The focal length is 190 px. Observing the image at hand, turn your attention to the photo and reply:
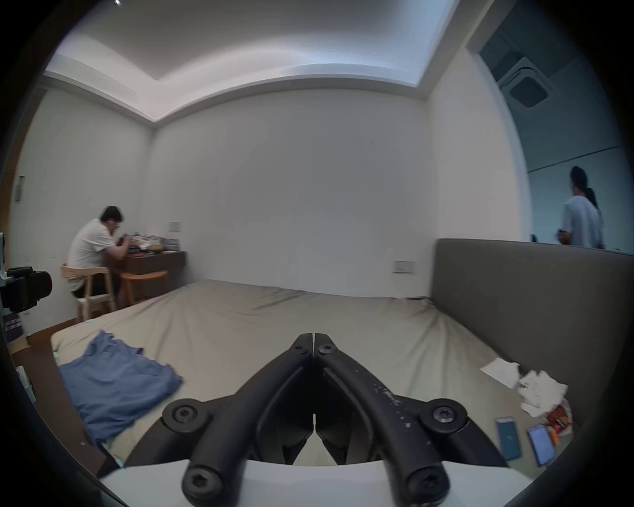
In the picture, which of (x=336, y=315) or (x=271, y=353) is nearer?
(x=271, y=353)

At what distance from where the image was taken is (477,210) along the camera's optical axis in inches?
31.99

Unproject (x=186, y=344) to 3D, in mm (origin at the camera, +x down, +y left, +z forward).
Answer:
(368, 534, 587)

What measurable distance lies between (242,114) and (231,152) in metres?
0.432

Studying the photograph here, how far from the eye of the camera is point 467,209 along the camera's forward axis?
3.012 ft

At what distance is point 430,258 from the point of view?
1339 mm

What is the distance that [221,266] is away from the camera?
5.077ft

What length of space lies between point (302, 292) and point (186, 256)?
124.0 cm

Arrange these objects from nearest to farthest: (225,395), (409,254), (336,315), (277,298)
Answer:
(225,395), (336,315), (277,298), (409,254)

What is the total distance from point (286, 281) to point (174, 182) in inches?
63.79

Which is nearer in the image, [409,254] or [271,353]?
[271,353]

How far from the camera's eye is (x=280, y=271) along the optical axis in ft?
4.877

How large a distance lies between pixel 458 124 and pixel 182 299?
7.334 ft

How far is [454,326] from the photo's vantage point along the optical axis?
83.0 cm

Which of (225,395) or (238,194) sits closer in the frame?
(225,395)

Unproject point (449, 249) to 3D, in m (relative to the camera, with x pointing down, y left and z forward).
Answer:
(-0.034, -0.897, 1.067)

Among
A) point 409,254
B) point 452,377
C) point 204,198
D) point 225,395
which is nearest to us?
point 225,395

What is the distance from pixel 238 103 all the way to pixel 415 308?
7.946 feet

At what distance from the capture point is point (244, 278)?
5.017ft

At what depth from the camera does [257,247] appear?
1490mm

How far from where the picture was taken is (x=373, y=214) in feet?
4.492

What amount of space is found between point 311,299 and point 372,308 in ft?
1.402

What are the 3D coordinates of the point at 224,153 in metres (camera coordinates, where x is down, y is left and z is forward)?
(-0.935, 0.868, 1.446)
